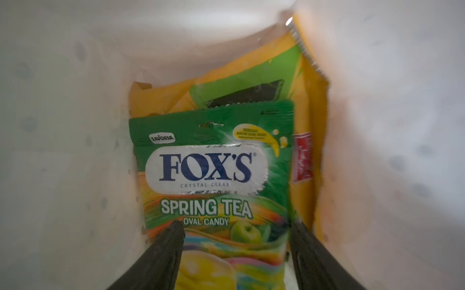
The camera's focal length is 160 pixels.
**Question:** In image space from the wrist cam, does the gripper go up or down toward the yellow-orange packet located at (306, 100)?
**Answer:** up

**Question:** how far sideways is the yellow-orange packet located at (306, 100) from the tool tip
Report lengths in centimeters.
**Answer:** right by 4.6 centimeters

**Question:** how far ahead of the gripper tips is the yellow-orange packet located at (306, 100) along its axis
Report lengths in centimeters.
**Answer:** 3.8 centimeters

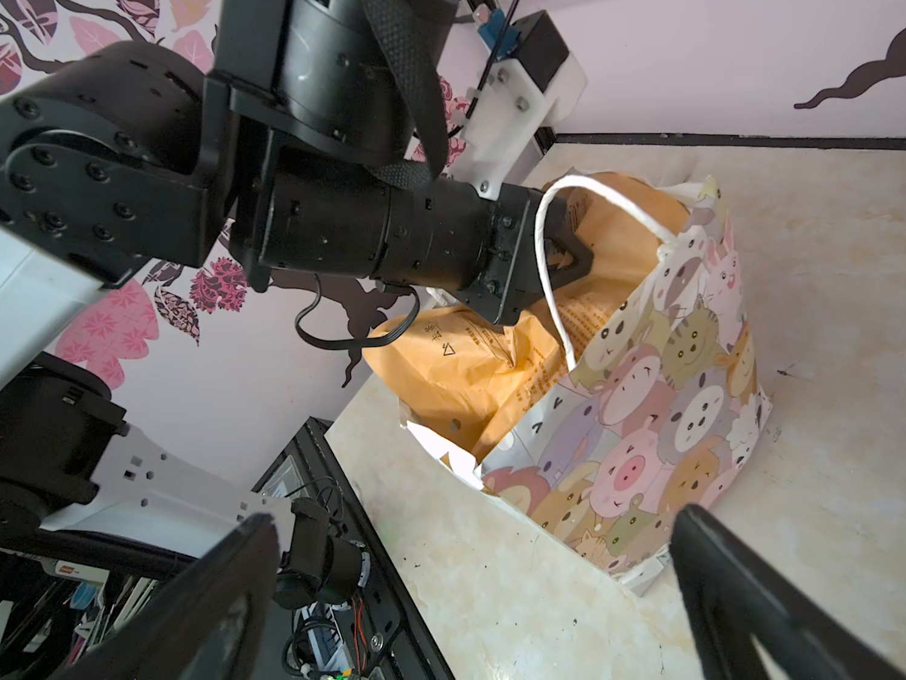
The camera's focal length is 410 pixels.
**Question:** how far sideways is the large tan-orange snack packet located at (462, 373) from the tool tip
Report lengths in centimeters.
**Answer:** left by 0.5 centimeters

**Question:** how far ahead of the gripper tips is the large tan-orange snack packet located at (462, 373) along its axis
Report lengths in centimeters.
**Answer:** 15.3 centimeters

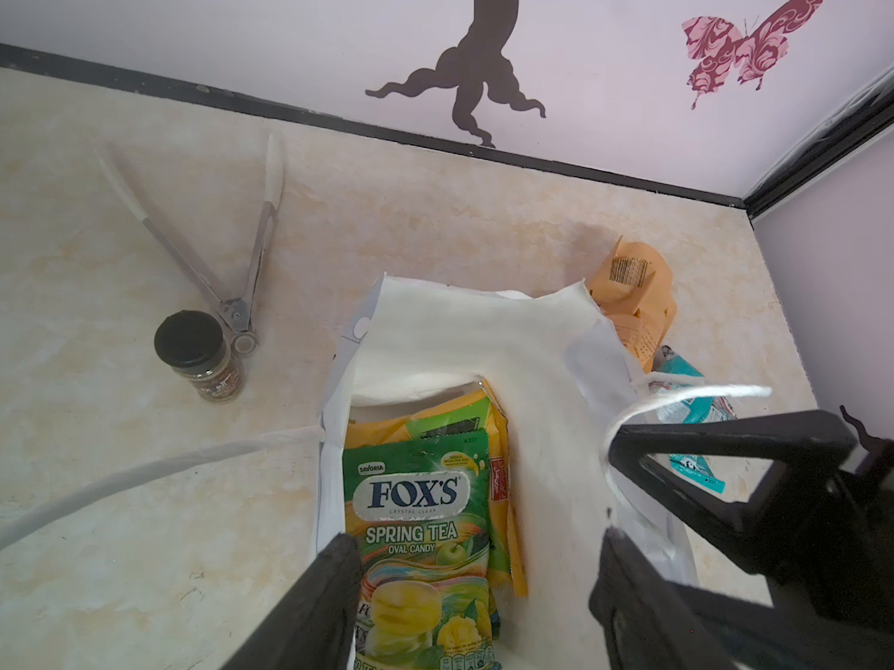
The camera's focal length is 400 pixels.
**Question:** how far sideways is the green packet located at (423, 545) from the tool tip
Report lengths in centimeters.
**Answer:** left by 3.9 centimeters

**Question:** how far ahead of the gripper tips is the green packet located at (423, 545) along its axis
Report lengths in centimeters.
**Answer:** 14.8 centimeters

